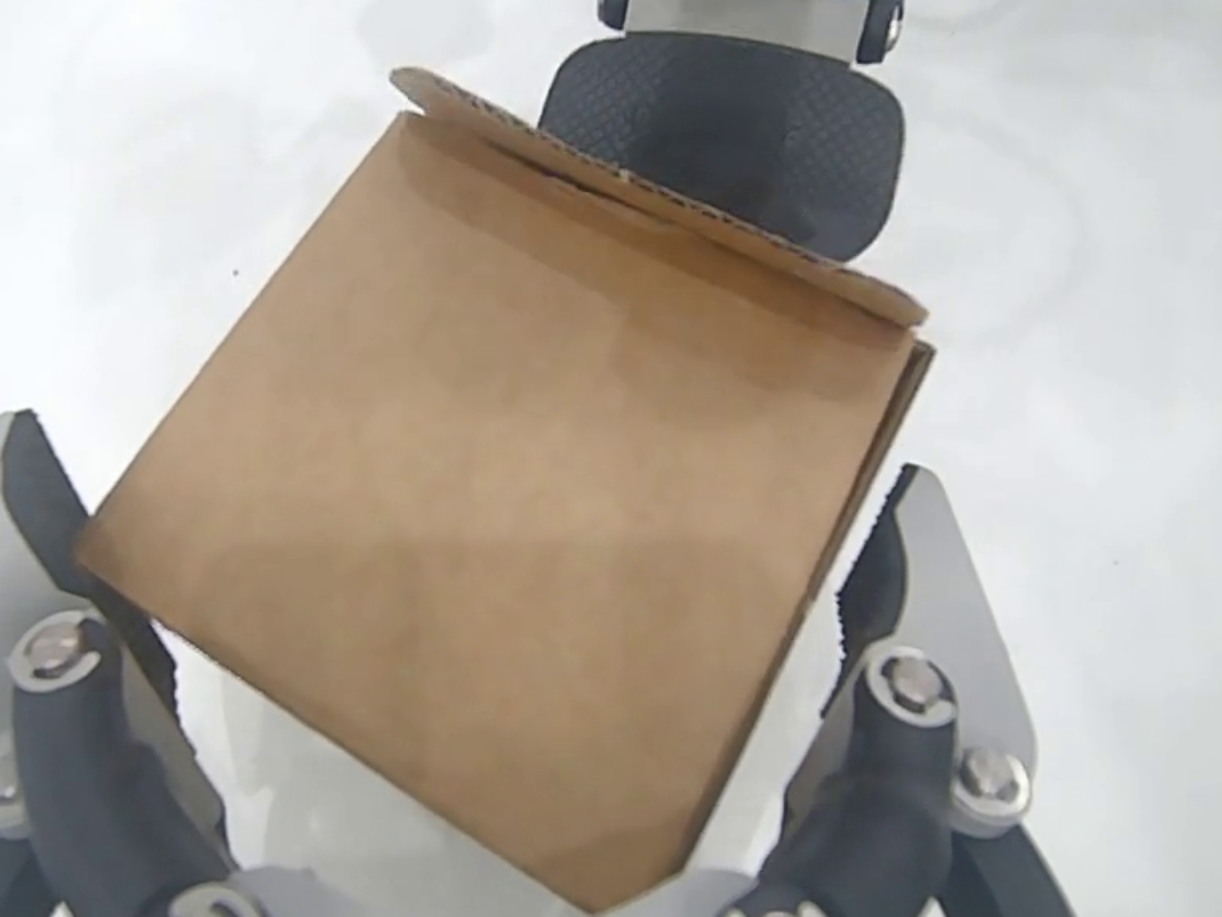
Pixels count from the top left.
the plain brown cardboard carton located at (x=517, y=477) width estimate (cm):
8
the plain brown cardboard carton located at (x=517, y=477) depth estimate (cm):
9
